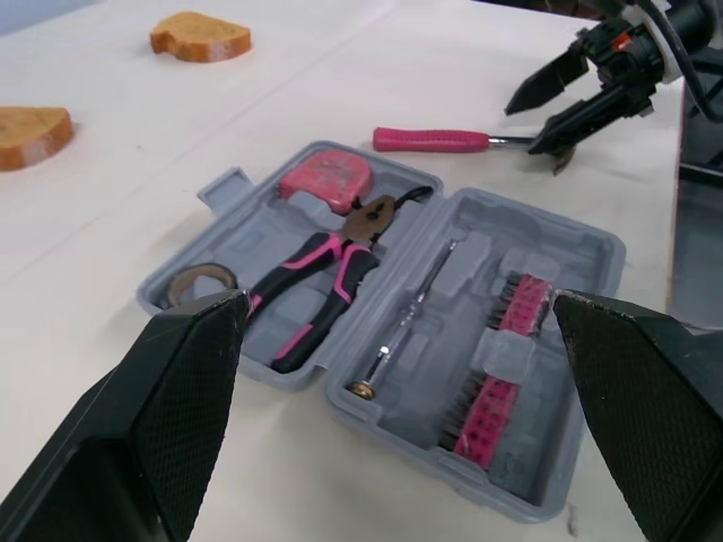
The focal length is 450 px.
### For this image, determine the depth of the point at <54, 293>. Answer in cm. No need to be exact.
approximately 28 cm

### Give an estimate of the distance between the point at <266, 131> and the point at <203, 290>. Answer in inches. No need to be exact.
approximately 8 in

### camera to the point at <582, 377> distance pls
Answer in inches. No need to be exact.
approximately 4 in

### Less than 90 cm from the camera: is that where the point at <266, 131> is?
yes

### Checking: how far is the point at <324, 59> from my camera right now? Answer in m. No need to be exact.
approximately 0.53 m

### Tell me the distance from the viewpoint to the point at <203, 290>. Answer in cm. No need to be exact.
approximately 28 cm

